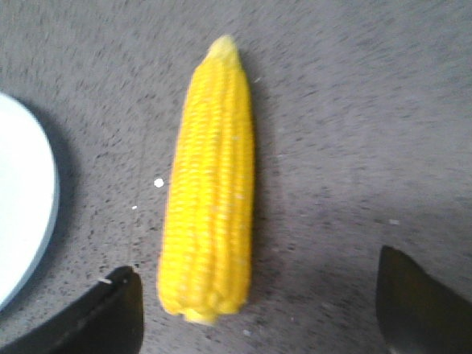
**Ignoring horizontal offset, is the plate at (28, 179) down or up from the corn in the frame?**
Up

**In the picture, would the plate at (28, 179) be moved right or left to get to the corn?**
Right

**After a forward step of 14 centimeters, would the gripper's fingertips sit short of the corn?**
No

